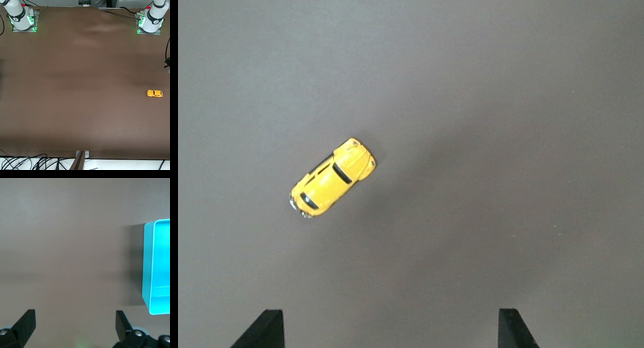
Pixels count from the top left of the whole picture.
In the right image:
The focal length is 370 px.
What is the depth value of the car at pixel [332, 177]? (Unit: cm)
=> 41.7 centimetres
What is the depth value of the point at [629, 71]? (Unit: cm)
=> 47.4 centimetres
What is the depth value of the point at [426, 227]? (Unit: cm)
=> 47.9 centimetres
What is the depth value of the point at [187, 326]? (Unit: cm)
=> 46.0 centimetres
